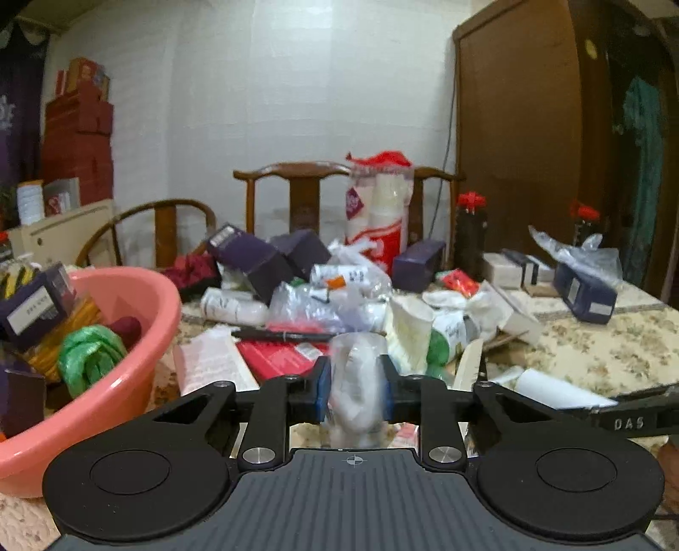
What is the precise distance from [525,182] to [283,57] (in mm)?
1159

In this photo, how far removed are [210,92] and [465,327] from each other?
1.483 meters

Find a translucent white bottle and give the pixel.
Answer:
[354, 364]

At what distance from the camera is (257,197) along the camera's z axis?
1369 mm

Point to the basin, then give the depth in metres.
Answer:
(144, 292), 0.295 metres

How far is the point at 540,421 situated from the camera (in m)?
0.063

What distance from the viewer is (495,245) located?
1272mm

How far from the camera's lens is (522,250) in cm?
107.8

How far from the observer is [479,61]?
1106 millimetres

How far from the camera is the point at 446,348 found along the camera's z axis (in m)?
0.314

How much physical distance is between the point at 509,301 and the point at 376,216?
284 millimetres

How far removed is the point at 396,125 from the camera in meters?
1.361

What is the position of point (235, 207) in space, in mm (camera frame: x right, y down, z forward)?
(-542, -368, 1375)

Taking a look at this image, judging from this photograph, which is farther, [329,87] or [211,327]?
[329,87]

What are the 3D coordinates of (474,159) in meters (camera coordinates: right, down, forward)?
(0.572, -0.598, 1.328)

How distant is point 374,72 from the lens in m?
1.234

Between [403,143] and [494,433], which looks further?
[403,143]

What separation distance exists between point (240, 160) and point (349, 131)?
0.513m
